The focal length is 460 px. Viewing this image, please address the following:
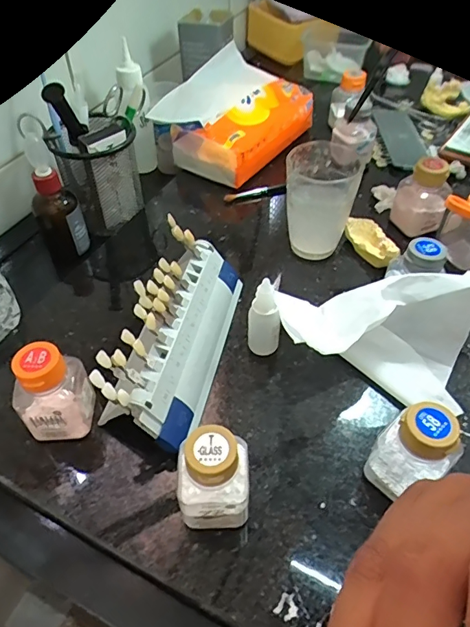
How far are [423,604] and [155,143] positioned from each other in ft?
1.826

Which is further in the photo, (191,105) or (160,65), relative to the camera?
(160,65)

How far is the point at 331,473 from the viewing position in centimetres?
31.4

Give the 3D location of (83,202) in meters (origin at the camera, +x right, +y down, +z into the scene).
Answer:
(-0.164, -0.120, 0.501)

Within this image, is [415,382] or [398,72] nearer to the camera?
[415,382]

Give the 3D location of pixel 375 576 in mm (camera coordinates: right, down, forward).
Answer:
(42, 79, 140)

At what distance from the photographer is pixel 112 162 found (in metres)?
0.456

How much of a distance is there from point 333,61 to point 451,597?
29.07 inches

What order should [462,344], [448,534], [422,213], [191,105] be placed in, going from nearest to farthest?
[448,534] < [462,344] < [422,213] < [191,105]

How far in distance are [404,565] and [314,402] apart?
0.224m

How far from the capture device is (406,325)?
1.185 ft

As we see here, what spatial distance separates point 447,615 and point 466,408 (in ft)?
0.830

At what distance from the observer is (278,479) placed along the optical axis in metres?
0.310

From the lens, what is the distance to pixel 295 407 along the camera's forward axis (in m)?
0.347

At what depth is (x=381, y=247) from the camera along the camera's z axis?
0.434 m

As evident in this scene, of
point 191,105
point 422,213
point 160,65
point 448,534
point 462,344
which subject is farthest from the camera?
point 160,65

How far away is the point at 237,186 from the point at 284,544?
376mm

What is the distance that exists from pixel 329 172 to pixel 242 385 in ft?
0.709

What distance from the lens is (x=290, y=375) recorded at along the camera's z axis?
366 millimetres

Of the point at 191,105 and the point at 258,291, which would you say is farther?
the point at 191,105

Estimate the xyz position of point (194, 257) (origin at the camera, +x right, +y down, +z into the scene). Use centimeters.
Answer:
(-3.4, -4.7, 38.8)

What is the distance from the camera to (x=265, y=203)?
51.0 cm

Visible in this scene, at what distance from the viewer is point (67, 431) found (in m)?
0.323
